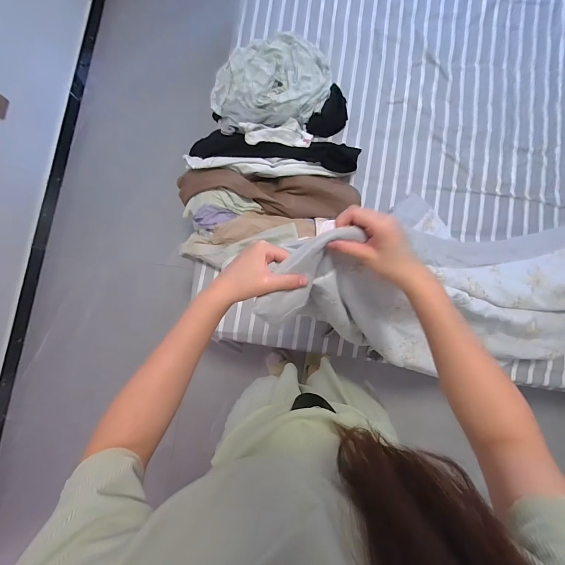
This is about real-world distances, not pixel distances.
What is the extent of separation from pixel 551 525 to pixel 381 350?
0.356 meters

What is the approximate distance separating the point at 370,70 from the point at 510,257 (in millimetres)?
724

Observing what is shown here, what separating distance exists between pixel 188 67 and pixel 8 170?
3.485 feet

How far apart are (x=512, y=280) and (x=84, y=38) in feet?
7.164

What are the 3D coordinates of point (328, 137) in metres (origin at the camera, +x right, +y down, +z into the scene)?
(0.146, -0.460, 0.938)

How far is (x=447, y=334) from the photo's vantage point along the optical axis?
1.093 feet

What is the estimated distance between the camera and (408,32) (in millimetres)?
971

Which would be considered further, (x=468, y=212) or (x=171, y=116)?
(x=171, y=116)

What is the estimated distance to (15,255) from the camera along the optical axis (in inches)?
51.99

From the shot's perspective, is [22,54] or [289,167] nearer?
[289,167]

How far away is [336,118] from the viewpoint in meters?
0.925

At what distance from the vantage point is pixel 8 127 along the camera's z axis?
1214 millimetres

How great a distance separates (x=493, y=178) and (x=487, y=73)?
0.354 meters

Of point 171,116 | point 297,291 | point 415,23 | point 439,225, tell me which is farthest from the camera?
point 171,116

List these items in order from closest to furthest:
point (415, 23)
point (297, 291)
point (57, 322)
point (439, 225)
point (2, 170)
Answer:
point (297, 291), point (439, 225), point (415, 23), point (2, 170), point (57, 322)

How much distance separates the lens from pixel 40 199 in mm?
1409

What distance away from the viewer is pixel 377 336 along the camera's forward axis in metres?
0.538

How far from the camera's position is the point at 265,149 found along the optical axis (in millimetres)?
863

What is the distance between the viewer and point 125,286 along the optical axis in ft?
5.275

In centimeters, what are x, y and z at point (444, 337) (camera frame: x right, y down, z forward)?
(18.5, 6.3, 33.6)

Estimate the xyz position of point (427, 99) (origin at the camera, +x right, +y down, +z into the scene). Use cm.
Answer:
(45.9, -58.1, 93.5)

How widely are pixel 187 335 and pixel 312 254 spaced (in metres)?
0.174

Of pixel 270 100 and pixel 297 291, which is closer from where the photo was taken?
pixel 297 291
